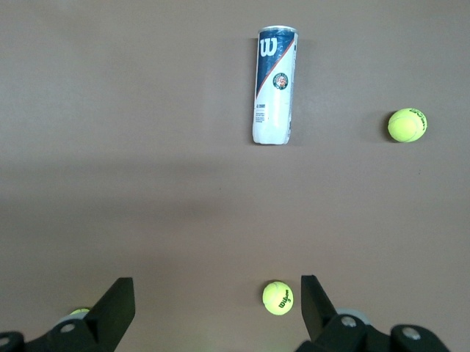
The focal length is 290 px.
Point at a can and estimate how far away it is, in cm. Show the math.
Pixel: (274, 92)
Endpoints: (271, 144), (278, 26)
Size in the image = sqrt((278 - 271)^2 + (144 - 26)^2) = 118 px
True size: about 20.6 cm
Depth = focal length * true size / size in the image = 290 * 20.6 / 118 = 50.6 cm
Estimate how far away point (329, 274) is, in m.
0.655
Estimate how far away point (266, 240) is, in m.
0.644
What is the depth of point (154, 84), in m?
0.591
